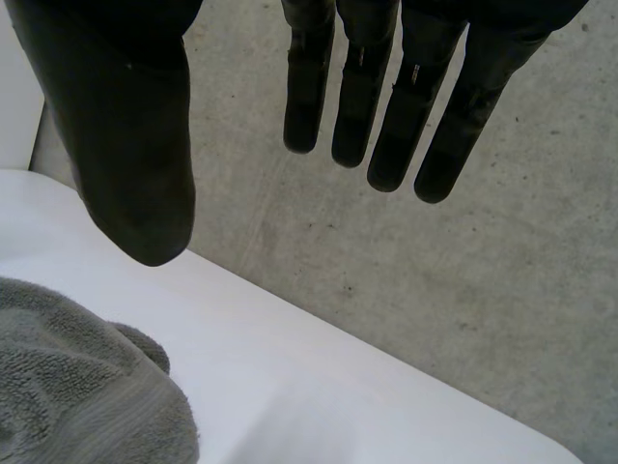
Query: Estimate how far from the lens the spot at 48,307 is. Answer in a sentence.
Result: The estimated depth of the spot at 48,307 from the camera is 11.3 in.
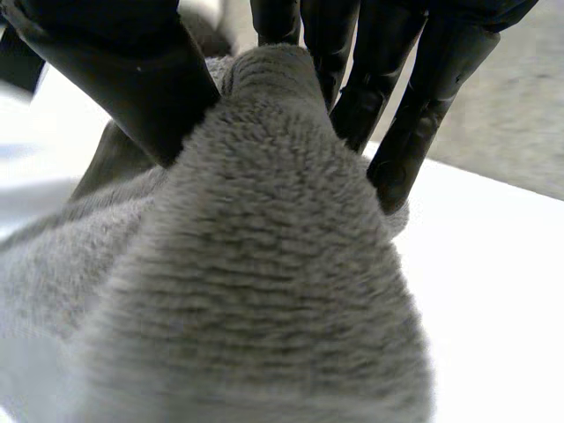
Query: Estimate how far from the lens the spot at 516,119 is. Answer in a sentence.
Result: The estimated depth of the spot at 516,119 from the camera is 21.3 in.
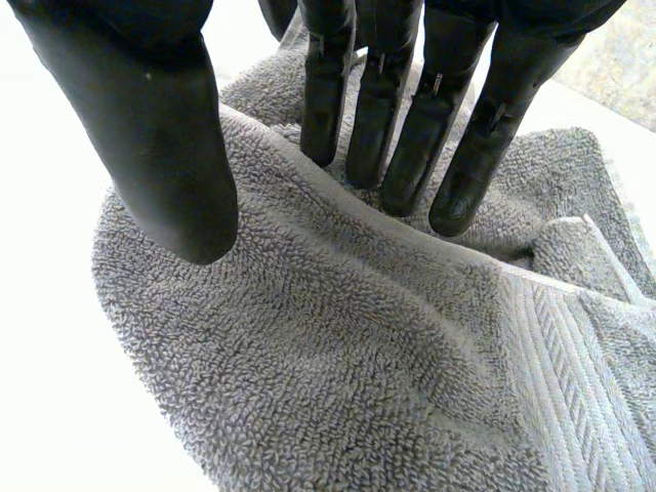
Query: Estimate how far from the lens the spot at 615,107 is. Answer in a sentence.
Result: The estimated depth of the spot at 615,107 from the camera is 25.9 in.
